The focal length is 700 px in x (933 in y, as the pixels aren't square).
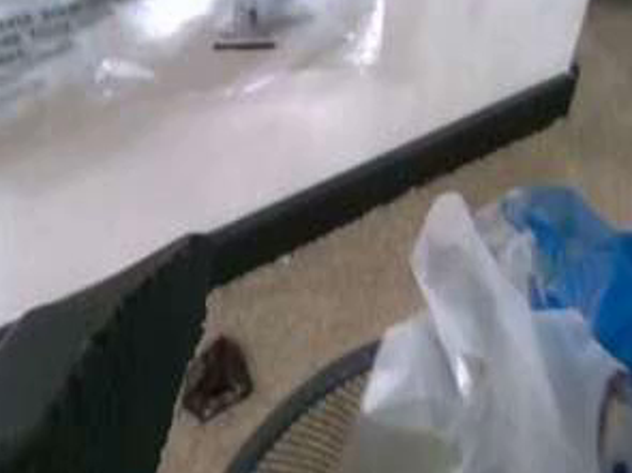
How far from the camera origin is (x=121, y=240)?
557 mm

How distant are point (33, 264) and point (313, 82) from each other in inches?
9.06

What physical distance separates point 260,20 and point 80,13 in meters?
0.10

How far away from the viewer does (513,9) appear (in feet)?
2.19

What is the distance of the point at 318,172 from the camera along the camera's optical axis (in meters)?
0.64

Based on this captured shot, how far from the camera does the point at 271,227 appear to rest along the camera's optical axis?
2.074 feet

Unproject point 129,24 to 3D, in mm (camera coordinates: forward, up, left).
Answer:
(429, 93, 106)

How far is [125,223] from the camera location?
551 millimetres

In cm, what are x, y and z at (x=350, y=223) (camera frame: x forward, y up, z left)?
(68.5, 0.9, -3.7)

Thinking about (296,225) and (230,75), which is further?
(296,225)

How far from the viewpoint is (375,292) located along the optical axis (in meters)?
0.65

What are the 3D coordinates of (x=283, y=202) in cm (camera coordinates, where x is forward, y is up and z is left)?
(62.8, 2.3, 2.5)

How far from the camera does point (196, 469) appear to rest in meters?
0.55

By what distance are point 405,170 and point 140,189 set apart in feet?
0.88

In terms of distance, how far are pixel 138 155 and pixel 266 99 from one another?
102mm

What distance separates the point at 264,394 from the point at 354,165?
0.599 feet

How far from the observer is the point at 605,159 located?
2.519 ft

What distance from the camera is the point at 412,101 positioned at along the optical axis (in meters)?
0.66

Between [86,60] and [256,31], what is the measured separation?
98mm
